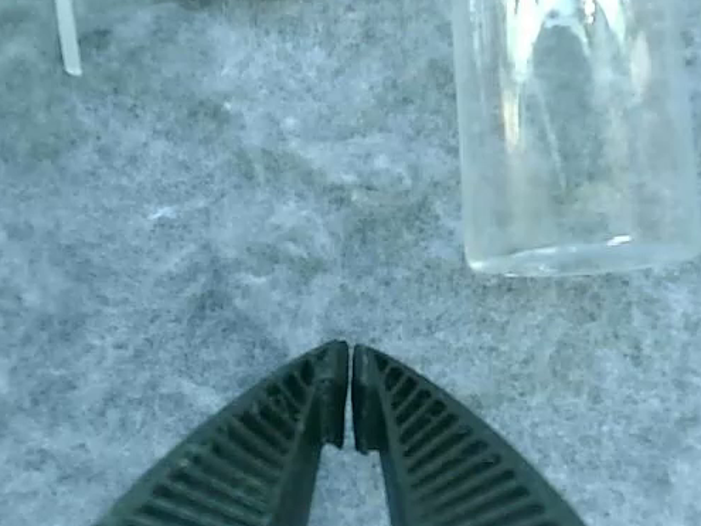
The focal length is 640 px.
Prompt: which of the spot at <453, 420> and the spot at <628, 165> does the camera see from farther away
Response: For the spot at <453, 420> versus the spot at <628, 165>, the deeper object is the spot at <628, 165>.

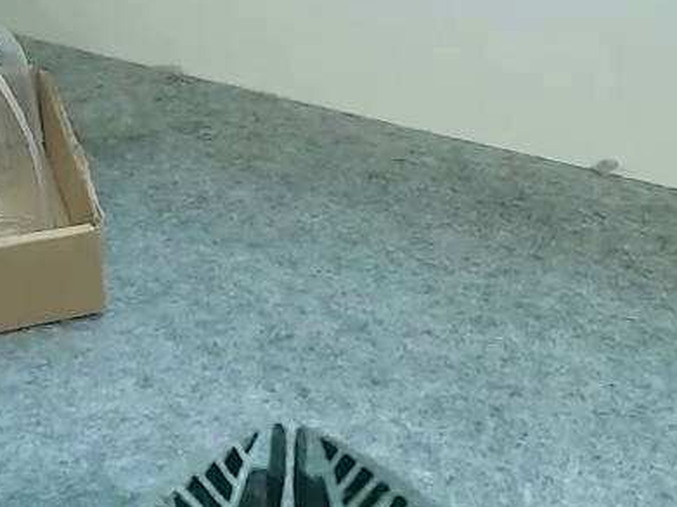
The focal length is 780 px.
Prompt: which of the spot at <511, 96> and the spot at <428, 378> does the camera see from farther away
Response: For the spot at <511, 96> versus the spot at <428, 378>, the deeper object is the spot at <511, 96>.

